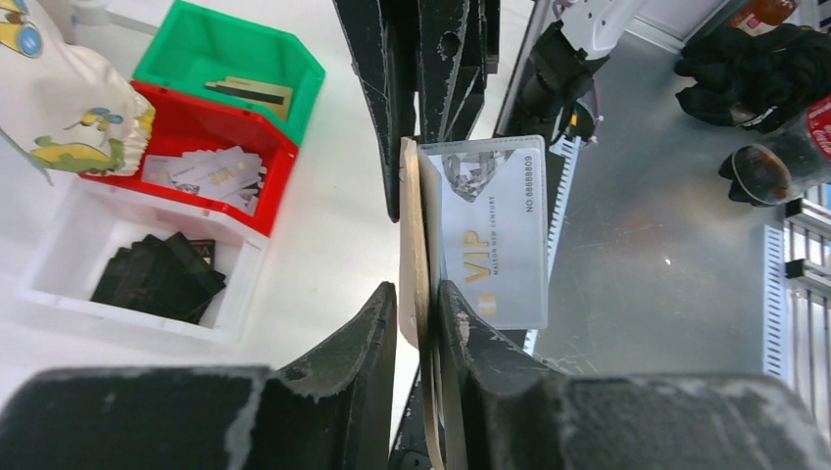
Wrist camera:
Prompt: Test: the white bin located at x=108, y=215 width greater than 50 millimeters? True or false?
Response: True.

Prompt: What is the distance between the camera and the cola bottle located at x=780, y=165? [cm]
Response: 62.6 centimeters.

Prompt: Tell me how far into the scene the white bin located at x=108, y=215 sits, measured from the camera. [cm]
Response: 45.3 centimeters.

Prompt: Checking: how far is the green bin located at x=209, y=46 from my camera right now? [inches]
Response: 21.1 inches.

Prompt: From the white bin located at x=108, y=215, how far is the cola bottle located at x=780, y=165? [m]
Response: 0.894 meters.

